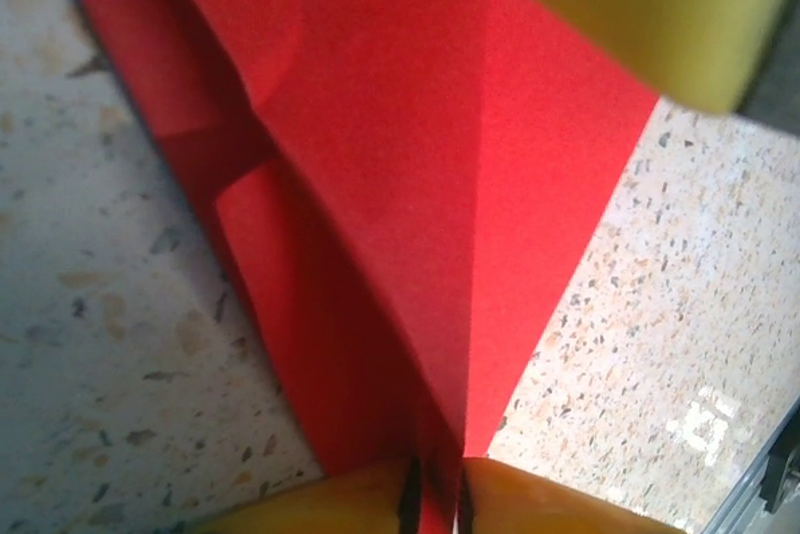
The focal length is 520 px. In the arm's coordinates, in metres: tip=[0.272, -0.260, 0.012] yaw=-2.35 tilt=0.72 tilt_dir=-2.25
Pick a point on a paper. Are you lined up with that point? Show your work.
Paper: at (404, 171)
Spot straight below the gripper: (435, 482)
Offset right in the picture ≈ -0.005 m
Offset up in the picture ≈ 0.055 m
Picture right, in the arm's axes = (cos(yaw), sin(yaw)) = (cos(-2.35), sin(-2.35)) = (-0.703, -0.711)
Picture up, in the arm's axes = (-sin(yaw), cos(yaw)) = (0.711, -0.703)
Move = offset right * picture right + offset up * picture up = -0.005 * (-0.703, -0.711) + 0.055 * (0.711, -0.703) = (0.043, -0.035) m
Target = tip + move = (0.272, -0.260) + (0.043, -0.035) = (0.315, -0.295) m
Length of the move = sqrt(0.043^2 + (-0.035)^2) = 0.055 m
Lined up (within 0.02 m)? 0.055 >= 0.02, so no
